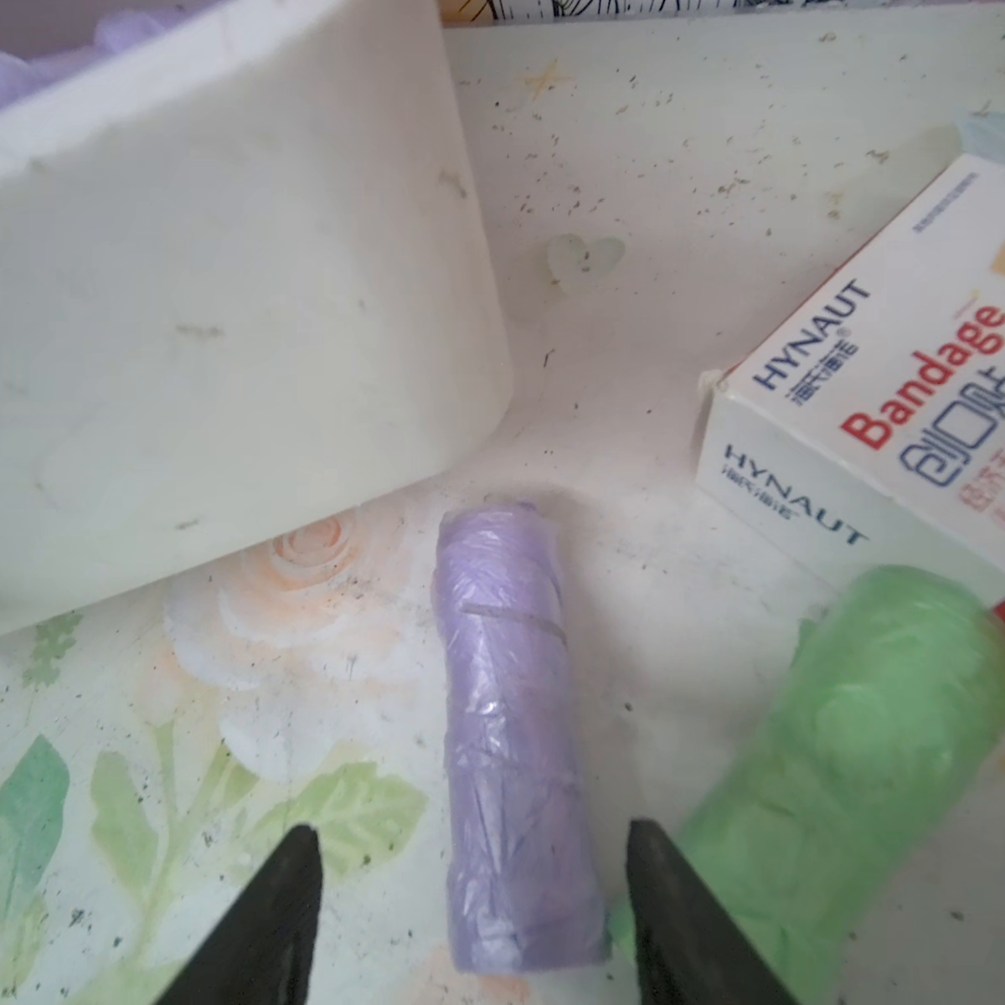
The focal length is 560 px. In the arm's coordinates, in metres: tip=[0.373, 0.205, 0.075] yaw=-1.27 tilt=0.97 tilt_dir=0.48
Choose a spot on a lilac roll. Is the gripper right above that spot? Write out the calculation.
Lilac roll: at (521, 884)
Where the gripper would land: (516, 845)
Gap right in the image: about 0.001 m
Gap up in the image: about -0.008 m
Image right, in the arm's axes = (cos(yaw), sin(yaw)) = (cos(-1.27), sin(-1.27)) = (0.296, -0.955)
Image up, in the arm's axes = (-sin(yaw), cos(yaw)) = (0.955, 0.296)
Move = gap right * image right + gap up * image up = 0.001 * (0.296, -0.955) + (-0.008) * (0.955, 0.296) = (-0.007, -0.003) m
Target = tip + move = (0.373, 0.205) + (-0.007, -0.003) = (0.366, 0.202) m
Distance to move = sqrt((-0.007)^2 + (-0.003)^2) = 0.008 m
Lined up (within 0.02 m)? 0.008 < 0.02, so yes
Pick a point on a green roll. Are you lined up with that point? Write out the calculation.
Green roll: at (900, 699)
Where the gripper would land: (516, 845)
Gap right in the image: about 0.082 m
Gap up in the image: about 0.026 m
Image right, in the arm's axes = (cos(yaw), sin(yaw)) = (cos(-1.27), sin(-1.27)) = (0.296, -0.955)
Image up, in the arm's axes = (-sin(yaw), cos(yaw)) = (0.955, 0.296)
Move = gap right * image right + gap up * image up = 0.082 * (0.296, -0.955) + 0.026 * (0.955, 0.296) = (0.049, -0.071) m
Target = tip + move = (0.373, 0.205) + (0.049, -0.071) = (0.422, 0.134) m
Distance to move = sqrt(0.049^2 + (-0.071)^2) = 0.086 m
Lined up (within 0.02 m)? 0.086 >= 0.02, so no
